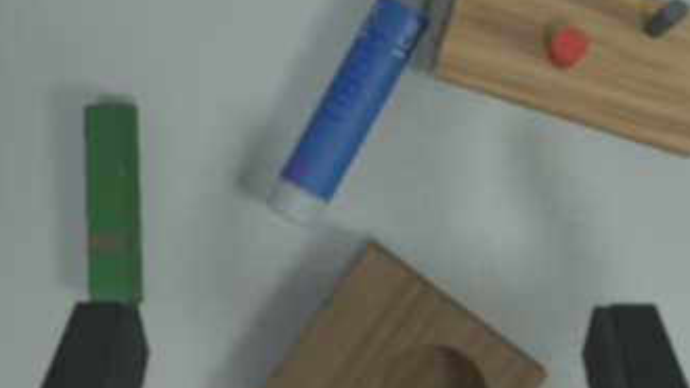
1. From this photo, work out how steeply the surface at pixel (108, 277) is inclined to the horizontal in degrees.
Roughly 0 degrees.
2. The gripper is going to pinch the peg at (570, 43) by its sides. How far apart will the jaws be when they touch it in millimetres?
Roughly 8 millimeters.
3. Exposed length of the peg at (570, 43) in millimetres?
Roughly 21 millimeters.
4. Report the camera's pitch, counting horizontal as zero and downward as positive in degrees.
Roughly 82 degrees.
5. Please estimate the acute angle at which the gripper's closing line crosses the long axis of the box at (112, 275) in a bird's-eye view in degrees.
Roughly 88 degrees.
